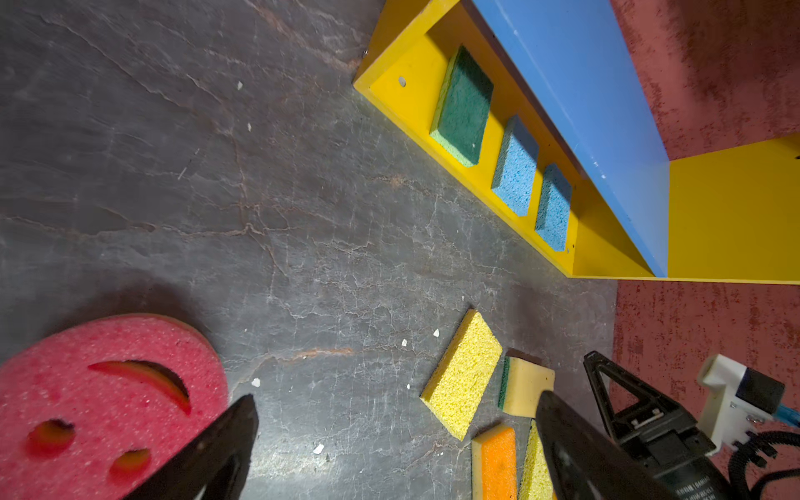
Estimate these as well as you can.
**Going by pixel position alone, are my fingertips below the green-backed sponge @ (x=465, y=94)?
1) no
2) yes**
2)

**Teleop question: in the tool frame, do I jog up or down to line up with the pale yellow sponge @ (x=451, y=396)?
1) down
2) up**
1)

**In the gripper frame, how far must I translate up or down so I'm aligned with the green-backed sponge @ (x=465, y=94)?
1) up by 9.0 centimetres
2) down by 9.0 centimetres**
1)

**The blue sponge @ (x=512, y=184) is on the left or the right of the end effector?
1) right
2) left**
1)

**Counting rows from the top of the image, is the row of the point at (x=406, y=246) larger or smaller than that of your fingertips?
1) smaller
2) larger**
1)

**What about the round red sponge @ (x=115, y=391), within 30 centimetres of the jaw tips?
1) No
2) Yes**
2)

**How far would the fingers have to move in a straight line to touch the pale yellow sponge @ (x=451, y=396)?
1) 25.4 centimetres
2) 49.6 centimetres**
1)

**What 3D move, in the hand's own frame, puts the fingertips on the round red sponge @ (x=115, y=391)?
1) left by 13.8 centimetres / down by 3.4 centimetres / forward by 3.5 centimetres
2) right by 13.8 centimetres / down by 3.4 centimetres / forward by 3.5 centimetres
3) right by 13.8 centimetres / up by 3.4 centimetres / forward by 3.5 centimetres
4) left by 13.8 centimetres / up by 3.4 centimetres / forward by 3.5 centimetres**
1)

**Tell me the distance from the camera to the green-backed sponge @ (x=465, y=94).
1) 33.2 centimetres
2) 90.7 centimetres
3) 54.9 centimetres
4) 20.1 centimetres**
1)

